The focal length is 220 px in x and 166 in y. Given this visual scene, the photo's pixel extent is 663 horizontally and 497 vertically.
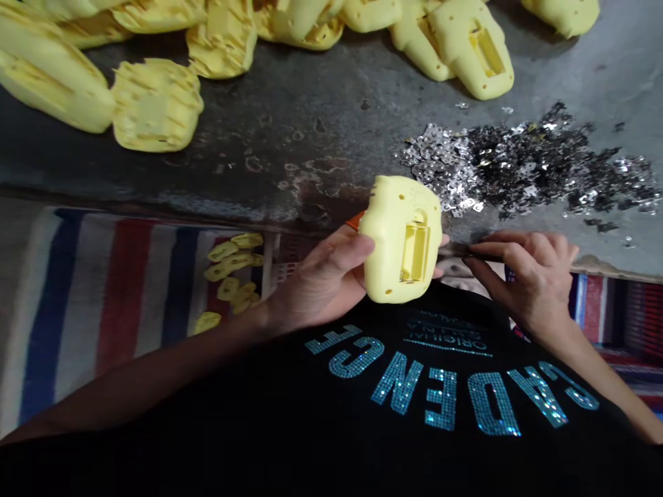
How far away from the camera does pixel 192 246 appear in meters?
1.046

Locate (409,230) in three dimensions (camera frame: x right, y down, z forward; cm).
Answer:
(5.4, -1.8, 15.0)

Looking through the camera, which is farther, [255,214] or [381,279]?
[255,214]

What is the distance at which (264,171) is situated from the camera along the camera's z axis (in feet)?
0.851

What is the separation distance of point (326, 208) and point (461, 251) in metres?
0.150

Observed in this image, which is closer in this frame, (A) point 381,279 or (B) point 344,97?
(A) point 381,279

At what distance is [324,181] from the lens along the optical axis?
24.3cm

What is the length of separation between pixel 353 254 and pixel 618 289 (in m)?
1.290

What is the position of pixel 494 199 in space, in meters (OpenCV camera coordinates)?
(0.166, -0.069, 0.193)

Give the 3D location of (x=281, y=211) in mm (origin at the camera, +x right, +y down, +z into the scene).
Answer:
(-45, -49, 252)

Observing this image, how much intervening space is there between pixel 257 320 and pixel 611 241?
0.357 meters

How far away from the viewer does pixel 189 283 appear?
3.445 feet

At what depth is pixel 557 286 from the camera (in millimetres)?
127

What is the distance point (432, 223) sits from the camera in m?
0.154

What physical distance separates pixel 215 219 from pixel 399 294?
0.691 ft

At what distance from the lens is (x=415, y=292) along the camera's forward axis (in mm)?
151

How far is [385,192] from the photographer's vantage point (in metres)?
0.138

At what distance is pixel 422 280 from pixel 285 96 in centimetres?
28.5

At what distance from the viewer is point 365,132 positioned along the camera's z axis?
0.775ft

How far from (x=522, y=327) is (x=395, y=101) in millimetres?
334
